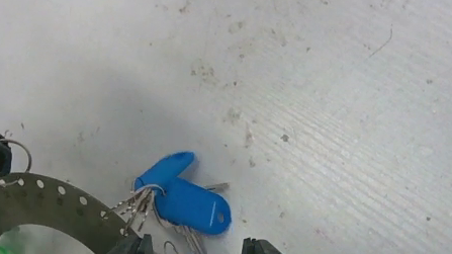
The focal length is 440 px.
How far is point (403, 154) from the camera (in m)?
0.216
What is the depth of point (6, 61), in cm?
32.5
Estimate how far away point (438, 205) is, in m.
0.207
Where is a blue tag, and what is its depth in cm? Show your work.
Location: (193, 207)
Opposite edges: (158, 193), (230, 222)
Apparent size = √((230 − 158)² + (222 − 193)²) = 78 px
Physical size ≈ 4.1 cm
Distance from the camera = focal length × physical size / apparent size = 440 × 4.1 / 78 = 23.1 cm
